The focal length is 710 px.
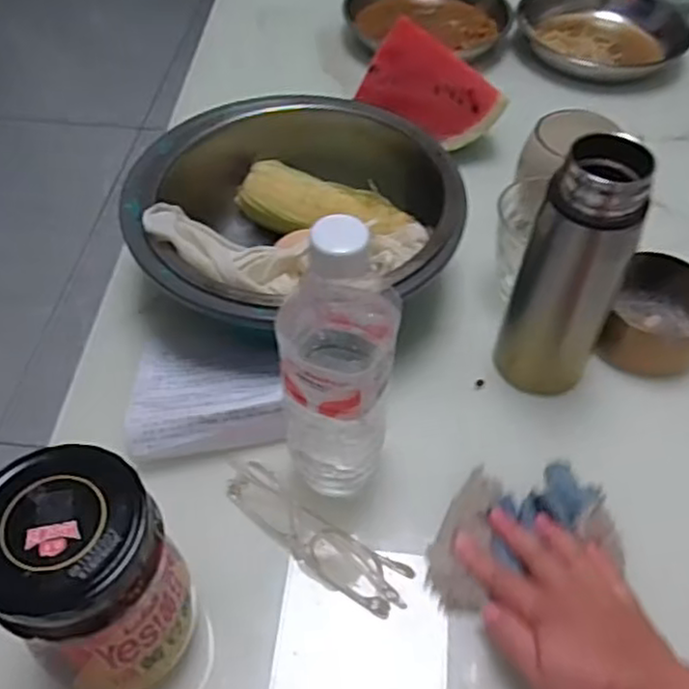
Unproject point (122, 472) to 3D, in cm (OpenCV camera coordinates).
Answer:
(-10.8, 6.2, 34.3)

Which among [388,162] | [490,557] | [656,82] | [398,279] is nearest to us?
[490,557]

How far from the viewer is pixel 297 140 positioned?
66.4 centimetres

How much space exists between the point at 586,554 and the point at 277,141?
1.471 feet

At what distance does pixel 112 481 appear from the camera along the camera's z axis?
339 millimetres

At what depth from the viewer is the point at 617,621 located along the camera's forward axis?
41.4 cm

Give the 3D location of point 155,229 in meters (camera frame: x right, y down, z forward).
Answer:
(-0.142, -0.087, 0.530)

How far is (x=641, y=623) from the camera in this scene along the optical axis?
423 millimetres

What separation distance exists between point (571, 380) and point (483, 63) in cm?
50.1

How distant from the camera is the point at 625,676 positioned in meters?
0.363

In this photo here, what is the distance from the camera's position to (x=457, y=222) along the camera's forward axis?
551 mm

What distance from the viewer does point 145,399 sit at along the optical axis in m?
0.529

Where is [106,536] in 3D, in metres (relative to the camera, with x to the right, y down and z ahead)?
(-0.109, 0.088, 0.323)

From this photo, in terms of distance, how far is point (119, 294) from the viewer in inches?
24.72

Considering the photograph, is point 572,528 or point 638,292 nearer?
point 572,528

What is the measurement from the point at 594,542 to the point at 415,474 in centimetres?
13.0

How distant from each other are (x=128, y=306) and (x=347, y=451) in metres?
0.252

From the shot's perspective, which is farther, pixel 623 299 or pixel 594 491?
pixel 623 299

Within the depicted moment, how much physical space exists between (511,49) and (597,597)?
0.675 meters

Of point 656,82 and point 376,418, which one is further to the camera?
point 656,82

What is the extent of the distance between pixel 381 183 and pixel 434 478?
0.892ft

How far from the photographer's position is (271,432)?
0.520 meters

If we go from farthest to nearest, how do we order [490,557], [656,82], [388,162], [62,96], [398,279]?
[62,96] > [656,82] > [388,162] > [398,279] > [490,557]
